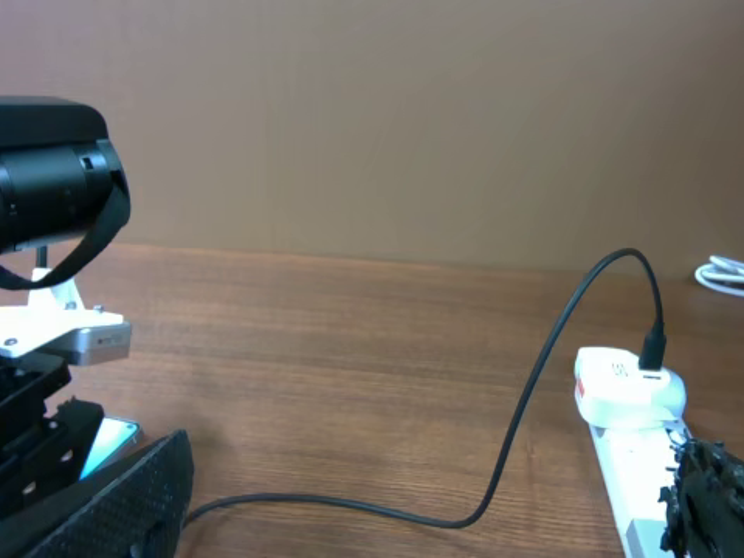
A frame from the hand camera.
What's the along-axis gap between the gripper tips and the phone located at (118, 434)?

7.2 in

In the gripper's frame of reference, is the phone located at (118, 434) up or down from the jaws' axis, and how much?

down: 6.3 in

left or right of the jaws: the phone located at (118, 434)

left

